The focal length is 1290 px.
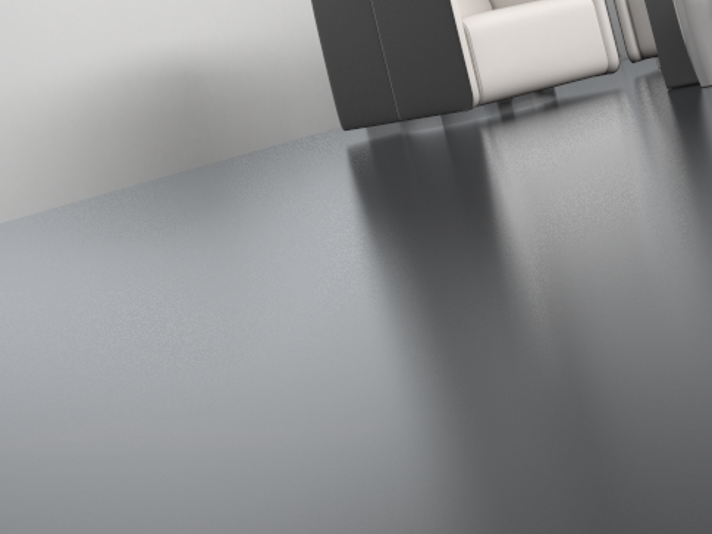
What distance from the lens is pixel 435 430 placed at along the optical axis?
946 mm

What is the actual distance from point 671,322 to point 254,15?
5905mm

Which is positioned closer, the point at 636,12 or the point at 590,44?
the point at 590,44

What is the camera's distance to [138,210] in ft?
13.2

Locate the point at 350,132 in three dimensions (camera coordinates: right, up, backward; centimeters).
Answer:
(-2, 64, -627)

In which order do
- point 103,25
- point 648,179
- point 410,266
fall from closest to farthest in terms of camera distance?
point 410,266, point 648,179, point 103,25

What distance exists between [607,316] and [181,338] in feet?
1.83

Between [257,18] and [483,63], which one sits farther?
[257,18]

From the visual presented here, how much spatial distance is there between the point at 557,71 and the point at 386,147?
2.83ft

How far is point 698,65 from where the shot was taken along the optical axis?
382 cm

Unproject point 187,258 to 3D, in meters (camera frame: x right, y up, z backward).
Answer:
(-0.30, 0.01, -2.36)

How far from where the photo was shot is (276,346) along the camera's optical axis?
4.48ft

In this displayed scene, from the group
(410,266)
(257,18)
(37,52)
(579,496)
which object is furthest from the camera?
(257,18)

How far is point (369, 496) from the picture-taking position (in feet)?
2.74

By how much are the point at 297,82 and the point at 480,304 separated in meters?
5.83

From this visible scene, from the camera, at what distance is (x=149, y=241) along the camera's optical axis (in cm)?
288

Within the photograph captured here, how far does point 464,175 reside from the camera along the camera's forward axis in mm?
2777

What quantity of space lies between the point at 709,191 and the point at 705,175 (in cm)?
17

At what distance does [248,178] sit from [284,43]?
275 cm

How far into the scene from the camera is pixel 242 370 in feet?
4.22

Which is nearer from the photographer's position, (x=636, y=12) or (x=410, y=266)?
(x=410, y=266)

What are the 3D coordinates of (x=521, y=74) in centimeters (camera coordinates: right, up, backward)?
(61, 70, -477)

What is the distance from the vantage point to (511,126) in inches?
158
